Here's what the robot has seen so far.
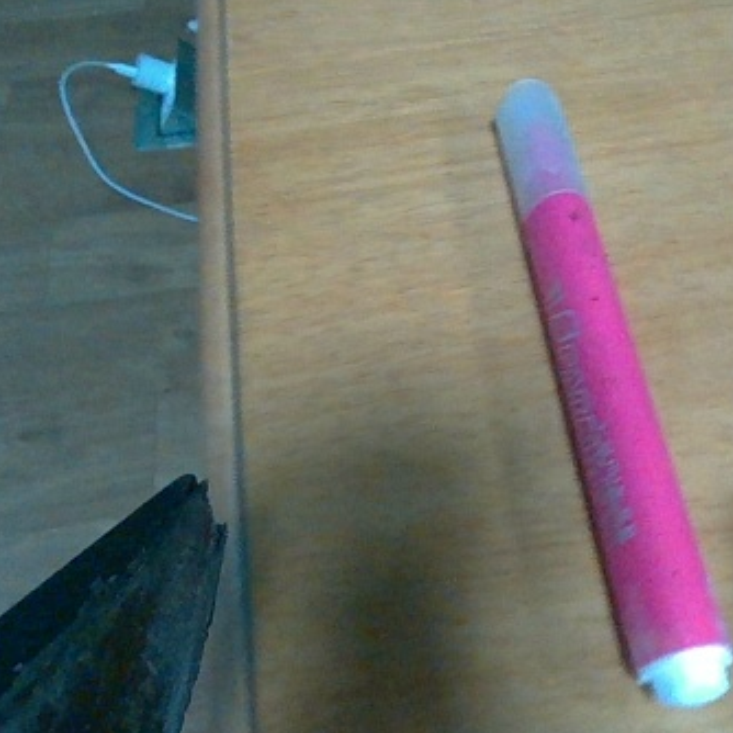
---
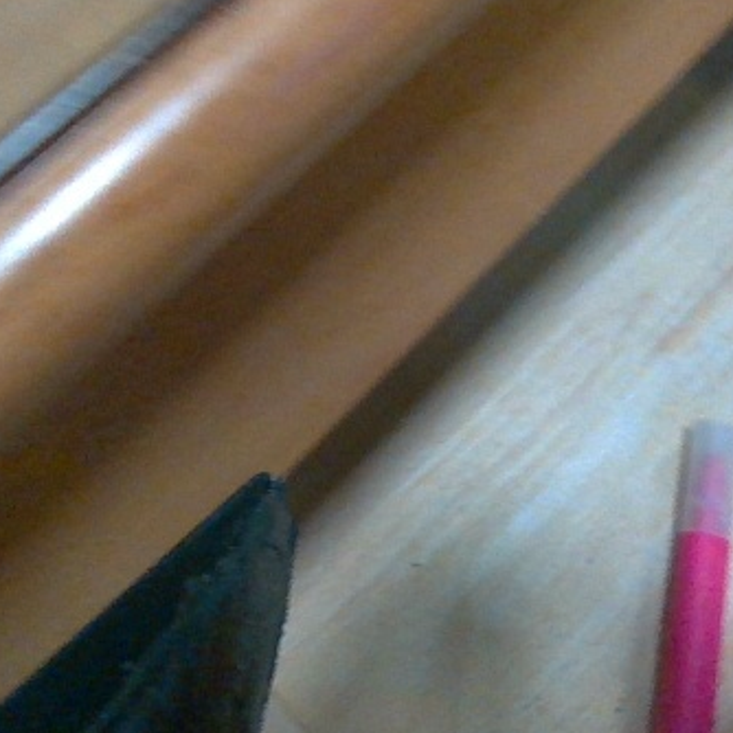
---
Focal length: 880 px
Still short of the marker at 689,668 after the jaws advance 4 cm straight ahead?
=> yes
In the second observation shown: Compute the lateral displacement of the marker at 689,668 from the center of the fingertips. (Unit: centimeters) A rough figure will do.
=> 5 cm to the right
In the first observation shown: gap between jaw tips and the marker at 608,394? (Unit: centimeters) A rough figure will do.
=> 6 cm
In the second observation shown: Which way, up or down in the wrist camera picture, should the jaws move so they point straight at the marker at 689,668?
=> down
